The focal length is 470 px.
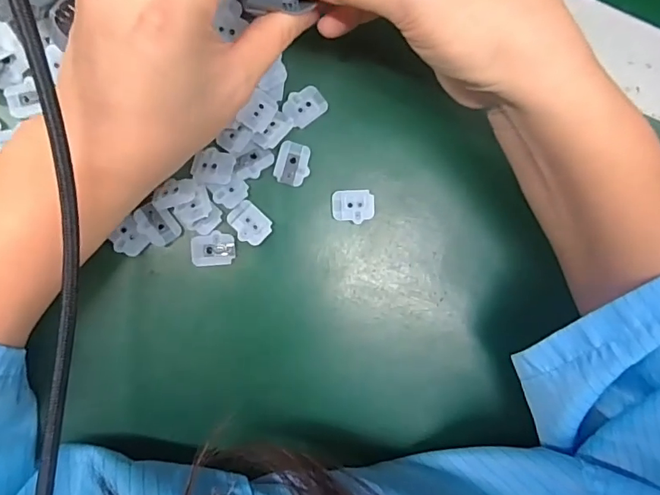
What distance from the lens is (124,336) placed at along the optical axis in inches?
9.17

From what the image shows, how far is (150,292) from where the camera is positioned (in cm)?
23.5

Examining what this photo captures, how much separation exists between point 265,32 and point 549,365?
0.196 metres

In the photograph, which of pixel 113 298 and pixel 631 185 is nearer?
pixel 631 185

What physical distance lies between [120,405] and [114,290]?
0.056 m

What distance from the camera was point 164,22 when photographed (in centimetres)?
14.5

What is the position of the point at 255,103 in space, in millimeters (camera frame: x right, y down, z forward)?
(-36, -70, 225)

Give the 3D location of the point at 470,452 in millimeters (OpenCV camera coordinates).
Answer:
(69, 101, 241)

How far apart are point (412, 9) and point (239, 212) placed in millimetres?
122

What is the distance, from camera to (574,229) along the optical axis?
217 mm

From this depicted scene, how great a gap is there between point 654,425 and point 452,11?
188mm

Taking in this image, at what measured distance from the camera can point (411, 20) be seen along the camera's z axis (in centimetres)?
16.8

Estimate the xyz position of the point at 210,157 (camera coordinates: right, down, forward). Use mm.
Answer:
(-59, -44, 228)

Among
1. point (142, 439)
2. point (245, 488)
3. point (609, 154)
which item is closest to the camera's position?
point (609, 154)

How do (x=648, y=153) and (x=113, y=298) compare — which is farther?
(x=113, y=298)

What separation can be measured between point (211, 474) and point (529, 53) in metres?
0.214

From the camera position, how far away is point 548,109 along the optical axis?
17.6cm

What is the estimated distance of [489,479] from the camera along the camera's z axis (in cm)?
22.7

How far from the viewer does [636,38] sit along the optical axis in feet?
0.897

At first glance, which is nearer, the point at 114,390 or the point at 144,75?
the point at 144,75

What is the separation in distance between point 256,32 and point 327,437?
213 mm

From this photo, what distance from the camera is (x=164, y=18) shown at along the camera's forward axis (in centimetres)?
14.4

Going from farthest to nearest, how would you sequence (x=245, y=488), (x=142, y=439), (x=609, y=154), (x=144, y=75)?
1. (x=142, y=439)
2. (x=245, y=488)
3. (x=609, y=154)
4. (x=144, y=75)
